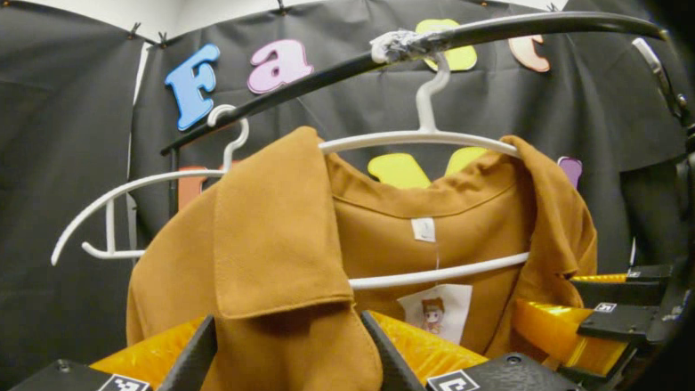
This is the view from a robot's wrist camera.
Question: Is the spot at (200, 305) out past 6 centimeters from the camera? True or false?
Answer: True

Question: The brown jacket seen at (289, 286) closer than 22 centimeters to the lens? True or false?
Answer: True

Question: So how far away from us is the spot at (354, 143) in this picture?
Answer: 16.2 centimeters

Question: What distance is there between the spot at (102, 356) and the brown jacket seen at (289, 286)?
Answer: 100.0 centimeters

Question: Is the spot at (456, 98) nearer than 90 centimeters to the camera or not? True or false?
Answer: True

